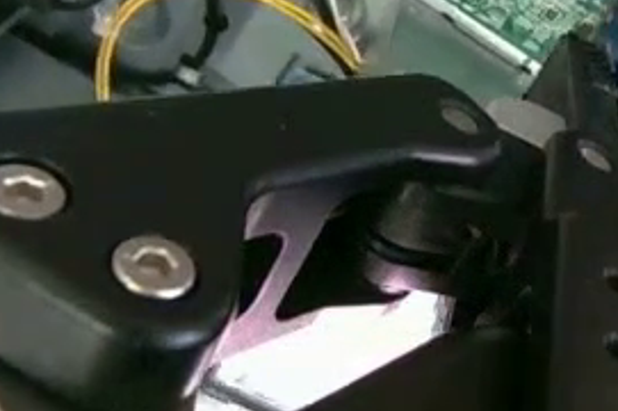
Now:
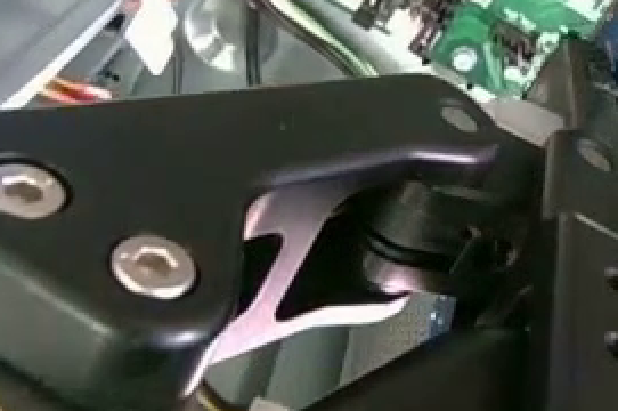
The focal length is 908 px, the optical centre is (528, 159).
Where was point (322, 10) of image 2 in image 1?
out of view
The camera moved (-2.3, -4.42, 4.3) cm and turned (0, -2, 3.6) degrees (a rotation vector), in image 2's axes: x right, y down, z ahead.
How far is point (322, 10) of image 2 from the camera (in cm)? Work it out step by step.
Match in image 1: out of view, so can't triangulate
Depth by eye: about 29.4 cm
